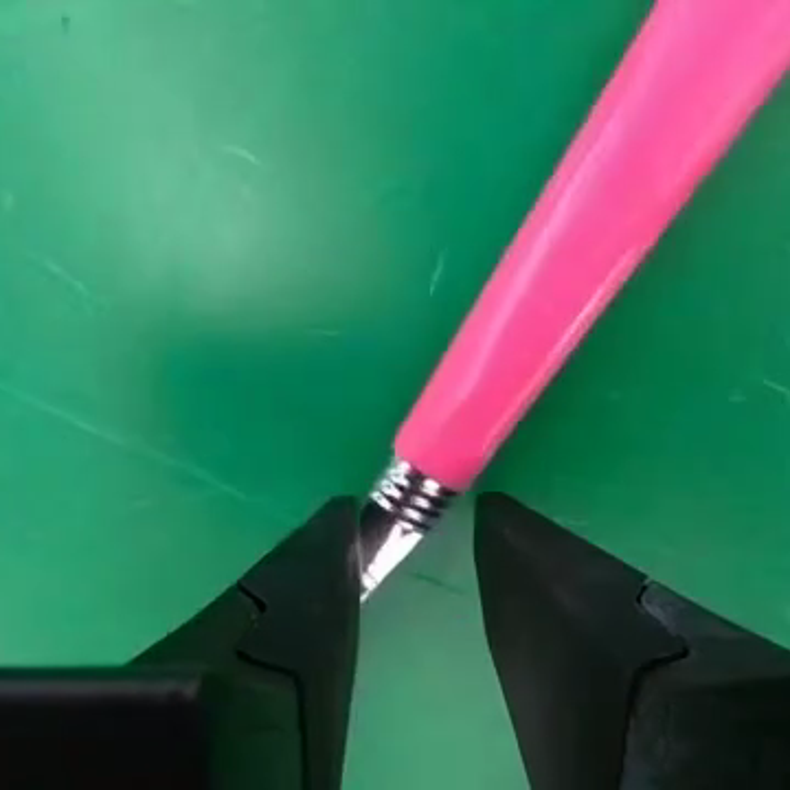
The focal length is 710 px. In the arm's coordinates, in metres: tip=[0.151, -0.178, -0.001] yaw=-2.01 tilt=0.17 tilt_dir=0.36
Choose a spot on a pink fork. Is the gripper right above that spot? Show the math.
Pink fork: pixel (582, 242)
Going straight down, the gripper lands at: (415, 525)
Error right in the image ≈ 0.021 m
Error up in the image ≈ 0.042 m
Image right, in the arm's axes = (cos(yaw), sin(yaw)) = (cos(-2.01), sin(-2.01)) = (-0.425, -0.905)
Image up, in the arm's axes = (-sin(yaw), cos(yaw)) = (0.905, -0.425)
Move = error right × image right + error up × image up = 0.021 × (-0.425, -0.905) + 0.042 × (0.905, -0.425) = (0.029, -0.037) m
Target = tip + move = (0.151, -0.178) + (0.029, -0.037) = (0.180, -0.215) m
Distance to move = √(0.029² + (-0.037)²) = 0.047 m
Lined up (within 0.02 m)? 0.047 ≥ 0.02, so no
